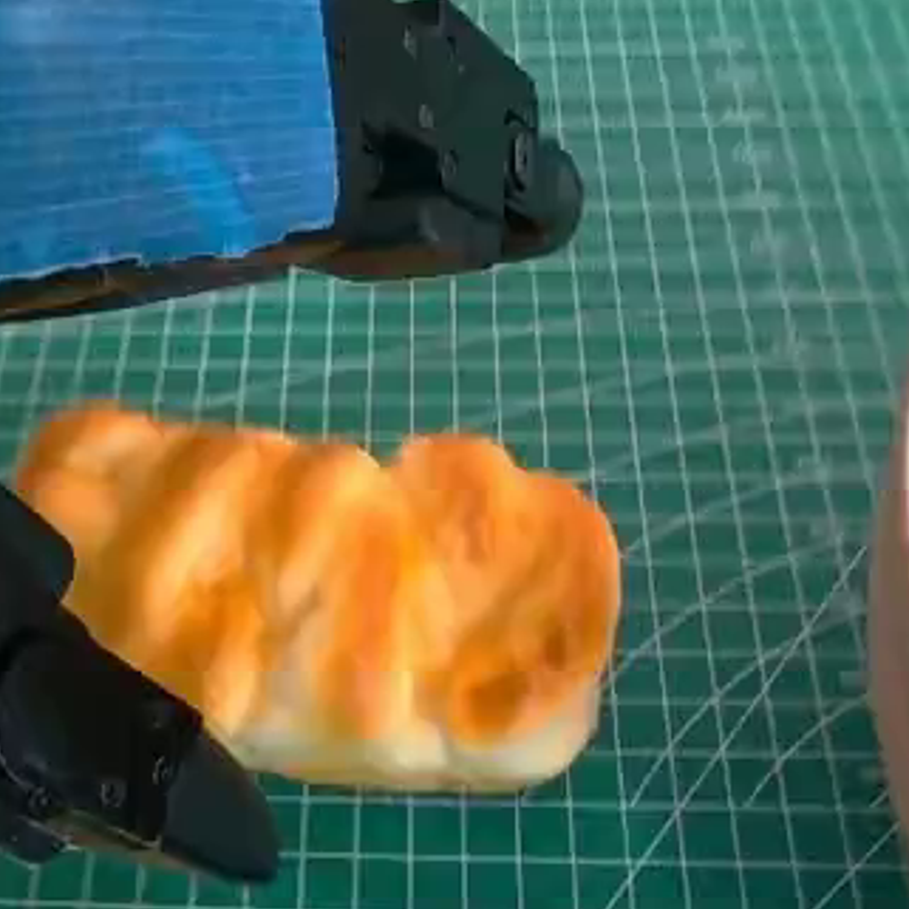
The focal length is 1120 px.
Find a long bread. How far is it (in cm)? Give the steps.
Pixel: (329, 604)
Edges: (297, 781), (326, 439)
Span in the image = √((326 - 297)² + (781 - 439)²) = 343 px
Real span ≈ 6.0 cm
Depth = focal length × real span / span in the image = 1120 × 6.0 / 343 = 19.6 cm
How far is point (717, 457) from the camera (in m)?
0.242
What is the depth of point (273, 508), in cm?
19.2
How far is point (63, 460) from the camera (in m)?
0.202
